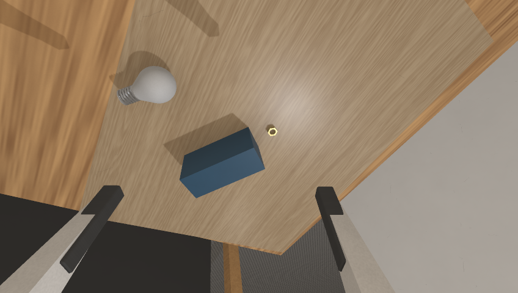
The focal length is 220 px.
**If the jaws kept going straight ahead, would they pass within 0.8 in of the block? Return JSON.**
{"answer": false}

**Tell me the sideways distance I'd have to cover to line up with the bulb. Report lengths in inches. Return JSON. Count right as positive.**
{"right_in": -2.4}

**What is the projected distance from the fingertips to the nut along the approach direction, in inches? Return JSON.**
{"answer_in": 4.9}

